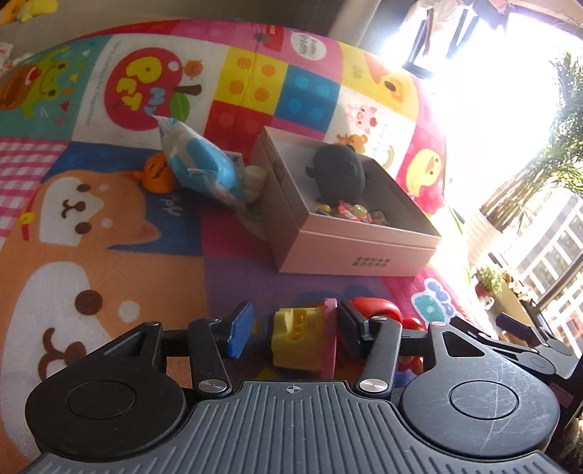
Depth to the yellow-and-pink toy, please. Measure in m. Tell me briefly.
The camera sees the yellow-and-pink toy at a depth of 0.142 m.
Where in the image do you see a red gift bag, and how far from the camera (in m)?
I'd need a view that shows the red gift bag, and this one doesn't.
